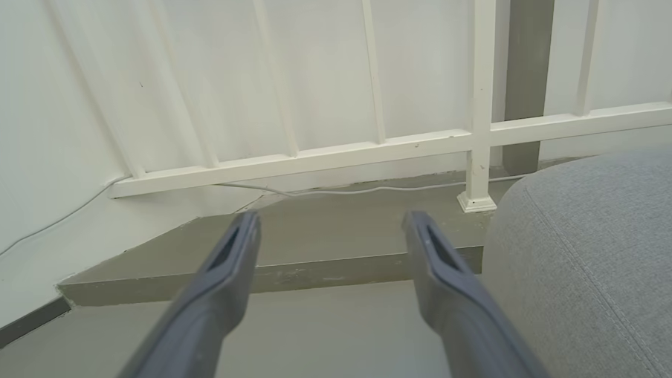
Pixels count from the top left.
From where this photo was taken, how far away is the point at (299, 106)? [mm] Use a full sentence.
The distance from the camera to the point at (299, 106) is 999 millimetres.

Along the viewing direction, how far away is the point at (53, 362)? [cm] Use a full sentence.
The point at (53, 362) is at a depth of 71.5 centimetres.

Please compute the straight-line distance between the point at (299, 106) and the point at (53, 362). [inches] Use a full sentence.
Going straight from the point at (299, 106) to the point at (53, 362) covers 32.3 inches.

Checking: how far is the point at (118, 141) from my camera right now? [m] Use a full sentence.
The estimated depth of the point at (118, 141) from the camera is 0.813 metres.

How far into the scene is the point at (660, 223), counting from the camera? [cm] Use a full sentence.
The distance between the lens and the point at (660, 223) is 30.9 centimetres.

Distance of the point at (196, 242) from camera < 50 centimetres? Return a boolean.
false

